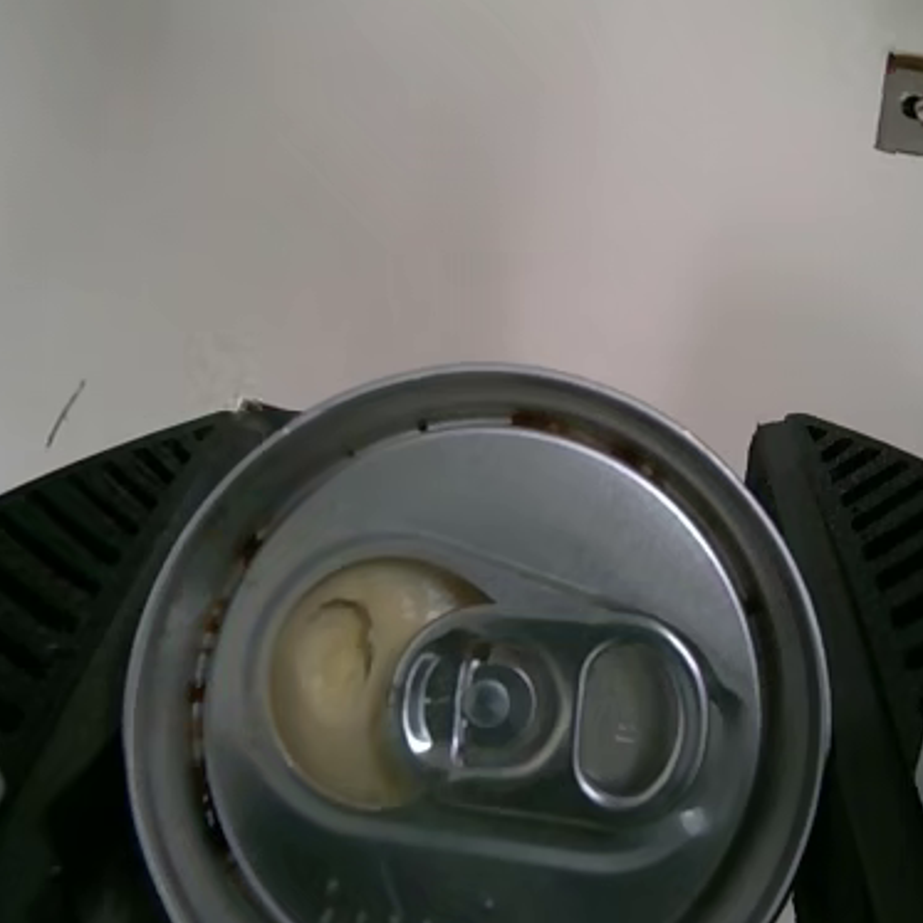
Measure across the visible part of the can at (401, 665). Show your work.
True size ≈ 5.9 cm
Opposite edges: (132, 665), (822, 665)
Size in the image = 822 − 132 = 690 px
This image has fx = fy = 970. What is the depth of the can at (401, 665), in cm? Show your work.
Distance from the camera = focal length × true size / size in the image = 970 × 5.9 / 690 = 8.3 cm
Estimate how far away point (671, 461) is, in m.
0.095
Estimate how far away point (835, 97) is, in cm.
32.8
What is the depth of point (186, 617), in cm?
8.6
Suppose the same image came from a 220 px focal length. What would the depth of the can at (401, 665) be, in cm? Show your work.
Distance from the camera = focal length × true size / size in the image = 220 × 5.9 / 690 = 1.9 cm
